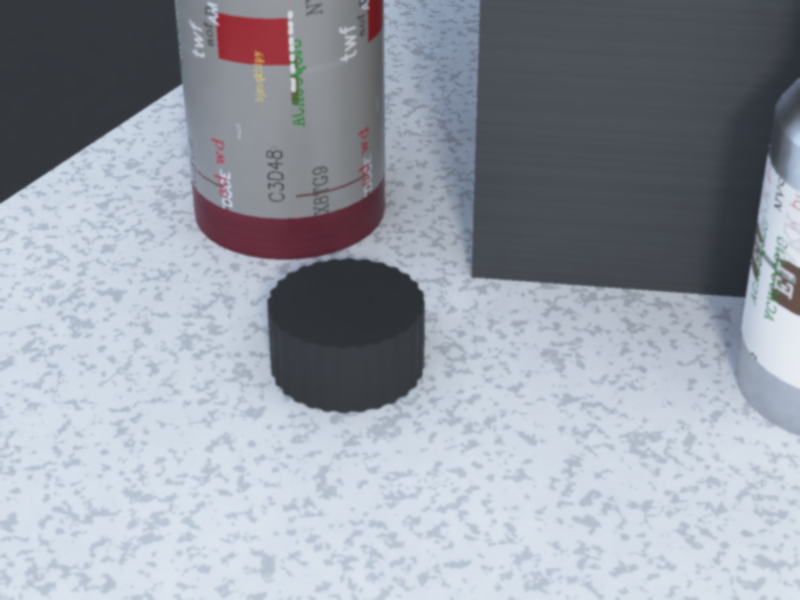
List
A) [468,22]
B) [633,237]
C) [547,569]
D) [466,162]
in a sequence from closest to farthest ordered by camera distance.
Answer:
1. [547,569]
2. [633,237]
3. [466,162]
4. [468,22]

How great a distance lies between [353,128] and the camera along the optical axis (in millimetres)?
457

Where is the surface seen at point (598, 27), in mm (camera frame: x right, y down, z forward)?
(53, -73, 413)

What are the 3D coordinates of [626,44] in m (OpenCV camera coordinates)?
(0.061, -0.069, 0.415)

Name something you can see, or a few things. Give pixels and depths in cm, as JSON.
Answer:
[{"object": "cap", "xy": [346, 335], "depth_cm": 40.4}]

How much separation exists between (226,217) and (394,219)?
0.055 m

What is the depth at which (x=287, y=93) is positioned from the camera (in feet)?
1.445

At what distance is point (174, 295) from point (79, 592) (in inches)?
4.77

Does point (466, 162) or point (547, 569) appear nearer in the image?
point (547, 569)

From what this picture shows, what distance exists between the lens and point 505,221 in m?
0.452

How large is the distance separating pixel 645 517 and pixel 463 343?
0.083 metres

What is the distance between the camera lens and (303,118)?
1.463ft

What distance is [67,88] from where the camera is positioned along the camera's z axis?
7.244ft

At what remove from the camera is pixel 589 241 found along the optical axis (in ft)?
1.482

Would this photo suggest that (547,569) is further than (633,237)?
No

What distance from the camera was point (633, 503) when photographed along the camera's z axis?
0.382 m

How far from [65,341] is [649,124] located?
0.175 meters

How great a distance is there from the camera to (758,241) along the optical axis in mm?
396
